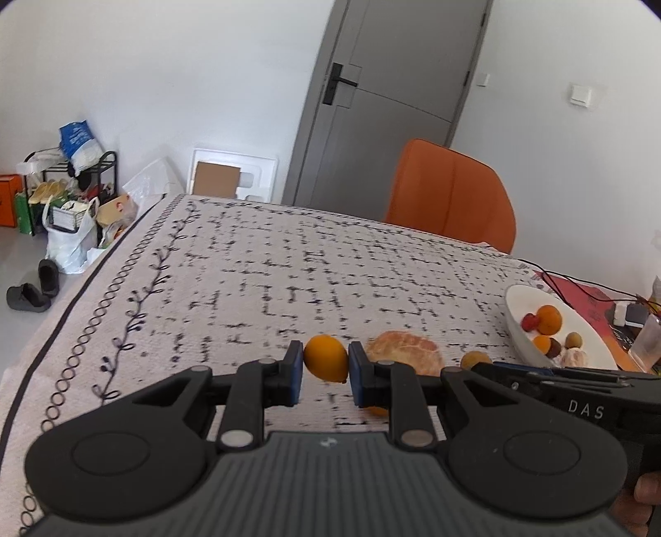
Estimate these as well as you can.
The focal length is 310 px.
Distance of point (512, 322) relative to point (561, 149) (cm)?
104.9 centimeters
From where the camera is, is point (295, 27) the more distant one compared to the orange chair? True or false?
true
